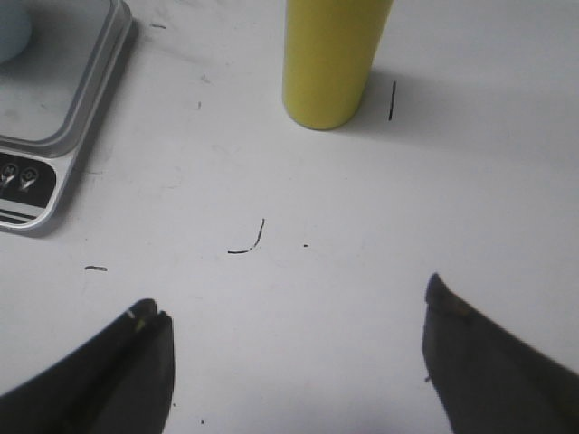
If the cup were pushed directly away from the centre of the photo, which way would it move in the image, right or left?
A) left
B) right
A
A curtain drawn across the picture starting from the left side would cover which first, the yellow bottle at [332, 35] or the cup?
A) the yellow bottle
B) the cup
B
